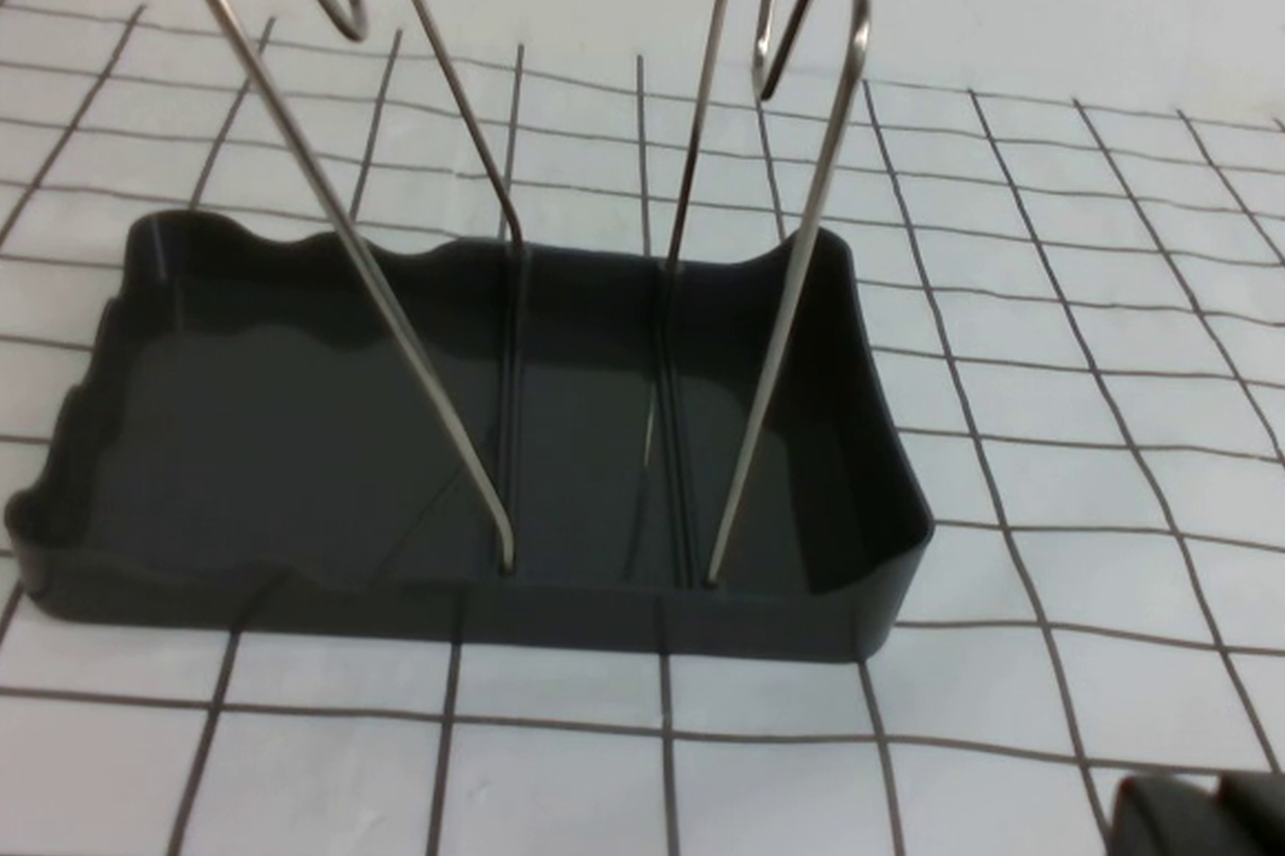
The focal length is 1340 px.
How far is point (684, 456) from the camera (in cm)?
37.8
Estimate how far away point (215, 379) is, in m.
0.366
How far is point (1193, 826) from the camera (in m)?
0.103
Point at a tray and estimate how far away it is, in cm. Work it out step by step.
Location: (237, 441)
Edge pixels: (60, 413), (904, 448)
Span in pixels = √((904 − 60)² + (448 − 413)²) = 845 px
Real span ≈ 21.6 cm
Distance = focal length × real span ÷ span in pixels = 1340 × 21.6 ÷ 845 = 34.3 cm
